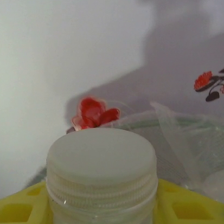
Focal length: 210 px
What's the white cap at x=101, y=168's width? 3.9 cm.
